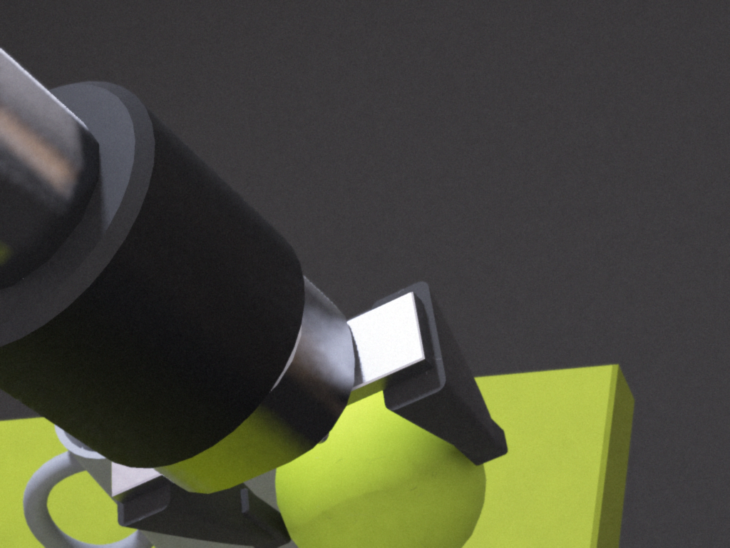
At what distance from the camera does point x=214, y=474 appear in metres? Use a full sentence.
=> In this image, the depth of point x=214, y=474 is roughly 0.37m.
Camera distance of point x=311, y=272 in metres? Use a full sentence.
=> In camera coordinates, point x=311, y=272 has a depth of 2.04m.
From this vantage point, how far off is point x=648, y=403 in metres? Use a full sentence.
=> Seen from the camera, point x=648, y=403 lies at a depth of 1.66m.
Find the distance between point x=70, y=538 and the camera. Answer in metres. Use a full sentence.
=> The z-distance from the camera to point x=70, y=538 is 0.63m.
In this image, is point x=63, y=83 over 1.3m away from the camera? Answer yes or no.
=> yes
Estimate the distance between the camera and point x=328, y=280. Answer in metres. Use a full sentence.
=> Point x=328, y=280 appears at a camera distance of 2.02m.
What's the as-the-crow-flies distance from point x=110, y=480 to point x=311, y=272 in metres? Use a full sentence.
=> A straight line from point x=110, y=480 to point x=311, y=272 would be 1.46m long.
